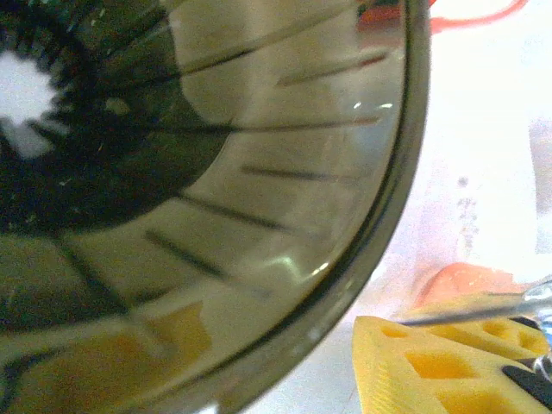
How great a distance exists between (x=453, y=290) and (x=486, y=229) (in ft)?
0.378

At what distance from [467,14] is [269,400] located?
37.5cm

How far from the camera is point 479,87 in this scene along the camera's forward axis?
13.29 inches

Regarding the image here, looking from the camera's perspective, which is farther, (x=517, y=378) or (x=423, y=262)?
(x=423, y=262)

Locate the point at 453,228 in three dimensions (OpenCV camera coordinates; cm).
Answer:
(14.3, 1.8, 27.2)

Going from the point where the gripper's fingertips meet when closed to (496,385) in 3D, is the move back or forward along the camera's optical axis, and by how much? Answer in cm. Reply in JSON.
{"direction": "back", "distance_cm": 3.6}

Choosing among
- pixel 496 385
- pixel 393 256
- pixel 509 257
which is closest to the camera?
pixel 496 385

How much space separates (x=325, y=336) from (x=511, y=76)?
44.3cm

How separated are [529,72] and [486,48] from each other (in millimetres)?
202

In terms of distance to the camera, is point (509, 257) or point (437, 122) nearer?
point (437, 122)

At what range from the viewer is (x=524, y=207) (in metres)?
0.443

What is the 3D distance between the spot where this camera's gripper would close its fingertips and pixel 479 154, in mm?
315

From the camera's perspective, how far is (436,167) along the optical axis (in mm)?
256

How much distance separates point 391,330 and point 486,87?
36.5 cm

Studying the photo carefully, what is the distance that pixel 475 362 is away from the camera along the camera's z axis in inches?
2.56

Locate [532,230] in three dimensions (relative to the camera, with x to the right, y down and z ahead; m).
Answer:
(0.353, 0.033, 0.462)

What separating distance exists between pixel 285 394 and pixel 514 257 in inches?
14.79

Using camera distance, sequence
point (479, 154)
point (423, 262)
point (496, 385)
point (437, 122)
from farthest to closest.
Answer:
point (479, 154) > point (437, 122) > point (423, 262) > point (496, 385)

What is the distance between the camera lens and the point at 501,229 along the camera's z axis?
366mm

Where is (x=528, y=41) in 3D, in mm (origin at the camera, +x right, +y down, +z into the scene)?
(371, -242, 494)

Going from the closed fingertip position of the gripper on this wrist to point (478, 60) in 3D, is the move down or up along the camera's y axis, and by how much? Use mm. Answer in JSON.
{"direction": "up", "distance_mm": 182}

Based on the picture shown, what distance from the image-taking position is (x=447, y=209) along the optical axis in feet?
0.873

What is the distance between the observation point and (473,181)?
0.311 m

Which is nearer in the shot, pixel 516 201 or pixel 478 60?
pixel 478 60

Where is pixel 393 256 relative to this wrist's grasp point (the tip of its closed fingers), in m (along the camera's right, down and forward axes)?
(0.070, -0.004, 0.114)

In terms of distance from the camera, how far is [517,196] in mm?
418

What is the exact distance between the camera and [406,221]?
8.67 inches
